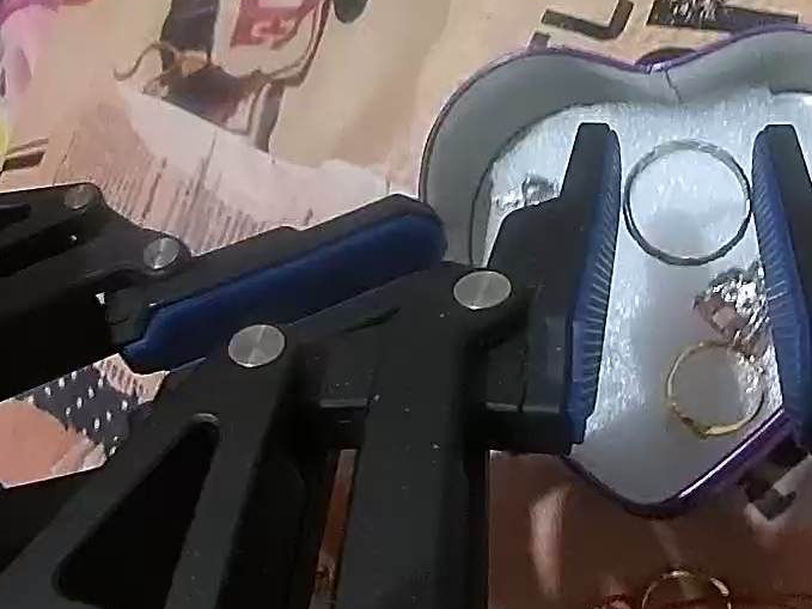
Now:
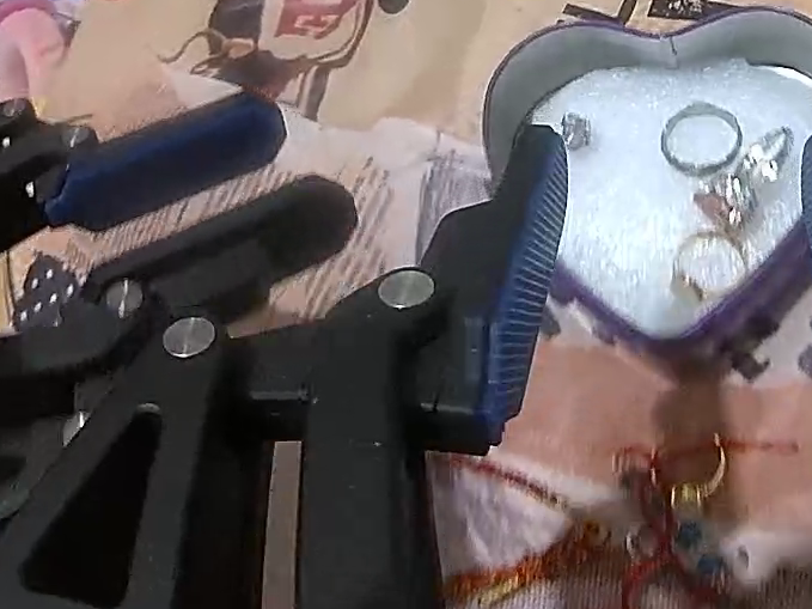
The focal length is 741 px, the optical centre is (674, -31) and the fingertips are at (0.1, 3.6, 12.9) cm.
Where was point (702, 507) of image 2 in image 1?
out of view
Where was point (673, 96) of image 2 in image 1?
[673, 142]
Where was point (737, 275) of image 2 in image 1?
[747, 411]
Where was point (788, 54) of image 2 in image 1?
out of view
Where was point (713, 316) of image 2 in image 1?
[712, 470]
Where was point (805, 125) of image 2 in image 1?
out of view
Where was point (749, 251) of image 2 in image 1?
[765, 375]
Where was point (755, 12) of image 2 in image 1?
[780, 28]
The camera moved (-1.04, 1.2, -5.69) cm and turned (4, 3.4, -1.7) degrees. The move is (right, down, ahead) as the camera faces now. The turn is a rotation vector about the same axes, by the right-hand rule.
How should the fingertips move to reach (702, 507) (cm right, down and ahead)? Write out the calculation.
Match in image 1: out of view, so can't triangulate
Depth ≈ 14.2 cm
Right of the camera ≈ 0.7 cm
Down from the camera ≈ 12.8 cm
From the fingertips = (right, down, depth) − fingertips = (0.7, 12.8, 14.2) − (0.1, 3.6, 12.9) = (0.6, 9.2, 1.3) cm
If I closed now, would that point be between the fingertips? no
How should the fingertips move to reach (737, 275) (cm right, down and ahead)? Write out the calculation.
Match in image 1: (747, 411)
Lens distortion: too large to triangulate
Depth ≈ 15.9 cm
Right of the camera ≈ 1.4 cm
Down from the camera ≈ 7.0 cm
From the fingertips = (right, down, depth) − fingertips = (1.4, 7.0, 15.9) − (0.1, 3.6, 12.9) = (1.3, 3.4, 3.0) cm
If I closed now, would that point be between the fingertips? no
